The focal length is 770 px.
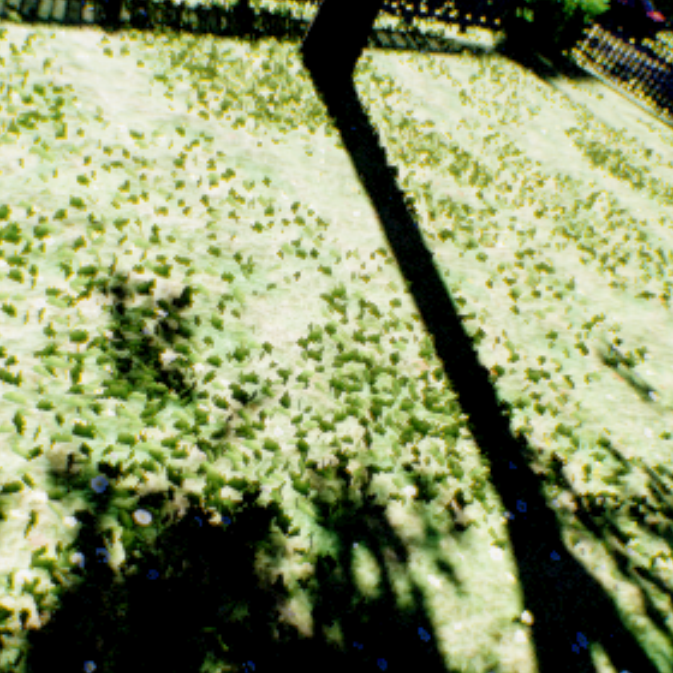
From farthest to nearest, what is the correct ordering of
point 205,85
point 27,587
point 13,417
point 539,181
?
point 539,181 → point 205,85 → point 13,417 → point 27,587

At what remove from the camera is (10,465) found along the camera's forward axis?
148 inches

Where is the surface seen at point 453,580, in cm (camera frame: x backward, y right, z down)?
(-454, 69, 147)

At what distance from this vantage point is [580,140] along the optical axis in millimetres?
14785

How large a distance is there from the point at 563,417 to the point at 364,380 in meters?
2.03

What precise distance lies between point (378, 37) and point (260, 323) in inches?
396

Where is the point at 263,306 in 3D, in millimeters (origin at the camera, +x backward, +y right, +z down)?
(-5878, -565, -214)

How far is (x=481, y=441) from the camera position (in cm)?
575

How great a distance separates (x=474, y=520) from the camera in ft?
16.3

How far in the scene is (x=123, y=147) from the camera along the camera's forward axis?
6751 millimetres

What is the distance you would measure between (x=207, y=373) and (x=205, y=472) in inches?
30.5

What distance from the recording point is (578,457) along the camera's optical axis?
624 cm

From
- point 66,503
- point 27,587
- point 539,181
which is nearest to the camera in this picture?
point 27,587

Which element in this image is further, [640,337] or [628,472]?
[640,337]

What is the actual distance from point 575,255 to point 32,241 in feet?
22.9

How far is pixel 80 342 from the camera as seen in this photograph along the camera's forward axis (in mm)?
4660

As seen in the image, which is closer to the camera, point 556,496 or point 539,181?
point 556,496

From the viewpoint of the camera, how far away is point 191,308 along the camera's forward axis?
5.44 meters

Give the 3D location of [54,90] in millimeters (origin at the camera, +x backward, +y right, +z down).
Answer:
(-6985, -2553, -2201)

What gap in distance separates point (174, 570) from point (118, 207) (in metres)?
3.26

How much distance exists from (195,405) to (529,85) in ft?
46.8

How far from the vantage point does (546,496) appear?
564 cm

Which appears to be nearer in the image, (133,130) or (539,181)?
(133,130)
